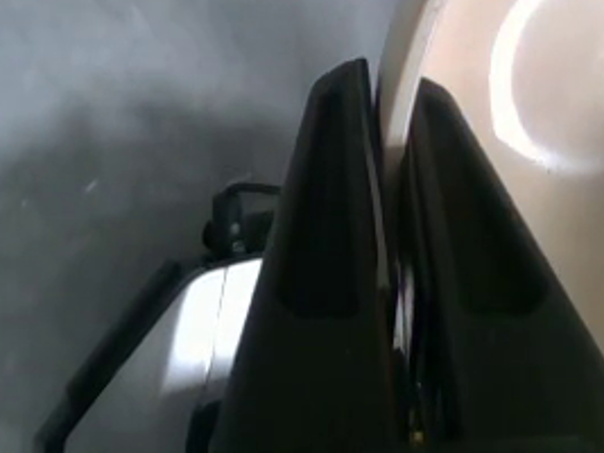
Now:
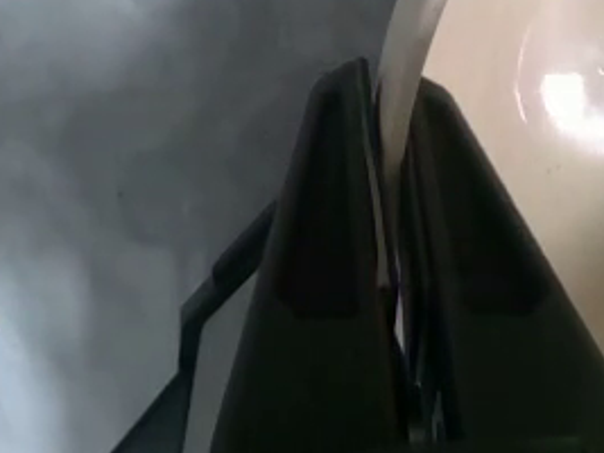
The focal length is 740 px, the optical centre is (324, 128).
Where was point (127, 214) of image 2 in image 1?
out of view
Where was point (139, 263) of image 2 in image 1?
out of view
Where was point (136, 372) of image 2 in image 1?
out of view
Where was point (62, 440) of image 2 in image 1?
out of view
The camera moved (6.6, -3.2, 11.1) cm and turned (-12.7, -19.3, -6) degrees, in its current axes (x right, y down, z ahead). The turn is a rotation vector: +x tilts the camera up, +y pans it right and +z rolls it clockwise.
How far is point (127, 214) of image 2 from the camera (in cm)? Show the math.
Same point in image 1: out of view, so can't triangulate
Estimated depth ≈ 65.6 cm
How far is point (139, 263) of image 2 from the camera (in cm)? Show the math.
Same point in image 1: out of view, so can't triangulate
Estimated depth ≈ 67.1 cm
